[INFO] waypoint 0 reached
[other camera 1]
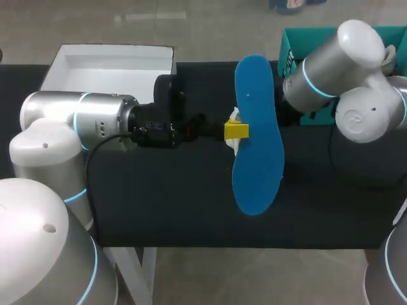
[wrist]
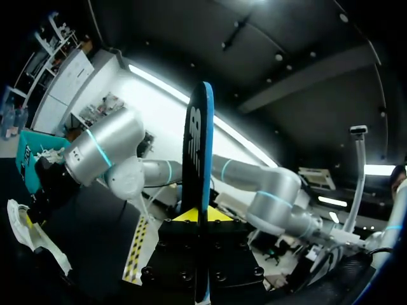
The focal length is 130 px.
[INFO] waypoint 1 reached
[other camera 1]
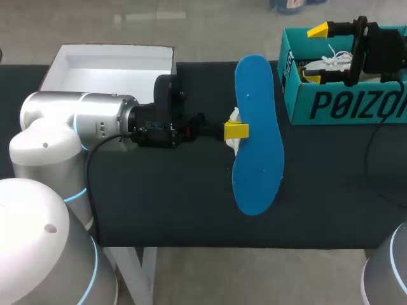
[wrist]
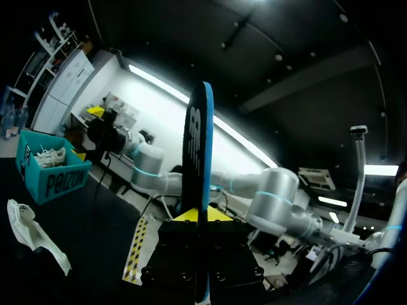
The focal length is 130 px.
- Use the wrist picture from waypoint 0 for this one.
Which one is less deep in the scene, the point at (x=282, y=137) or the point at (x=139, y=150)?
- the point at (x=139, y=150)
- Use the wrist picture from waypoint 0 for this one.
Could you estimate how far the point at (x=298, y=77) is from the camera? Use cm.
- 131 cm
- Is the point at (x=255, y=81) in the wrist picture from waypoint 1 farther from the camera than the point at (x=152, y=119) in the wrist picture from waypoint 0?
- no
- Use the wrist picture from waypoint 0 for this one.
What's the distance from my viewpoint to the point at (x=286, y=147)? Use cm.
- 364 cm
